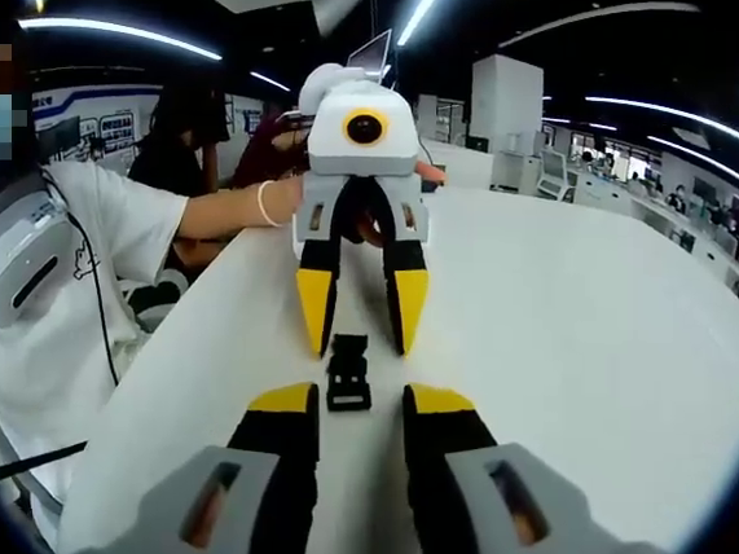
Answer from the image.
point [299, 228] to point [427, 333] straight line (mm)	108
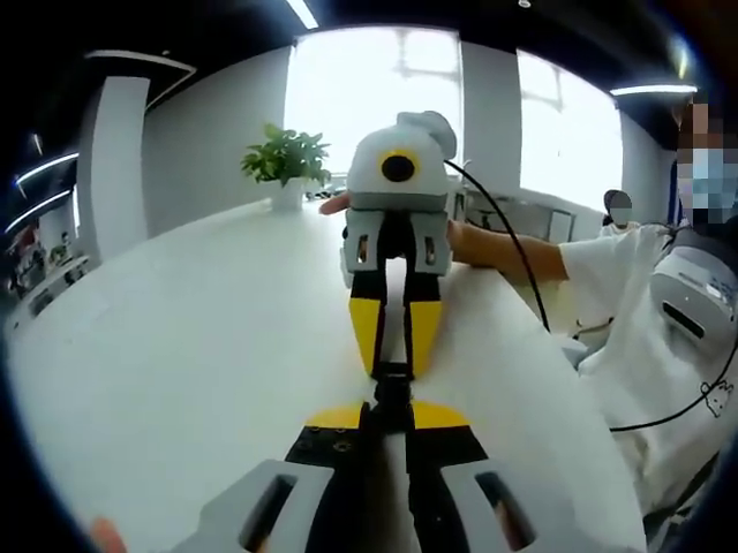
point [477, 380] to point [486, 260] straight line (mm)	209
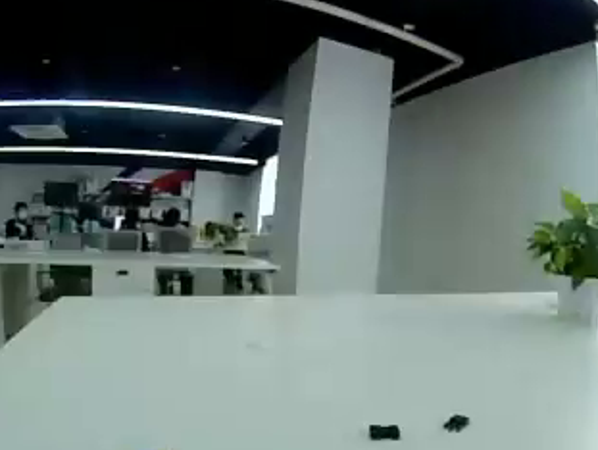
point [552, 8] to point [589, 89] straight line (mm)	715
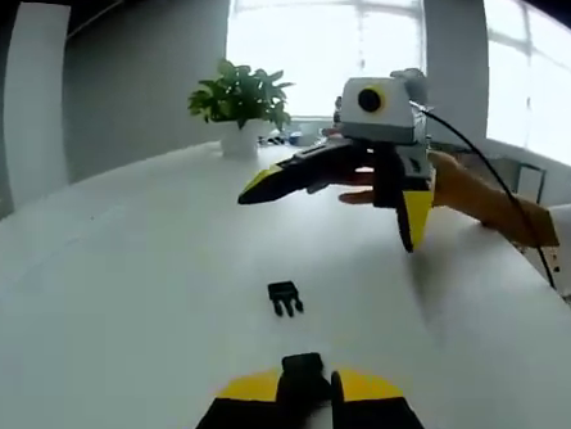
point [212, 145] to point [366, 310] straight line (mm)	1392
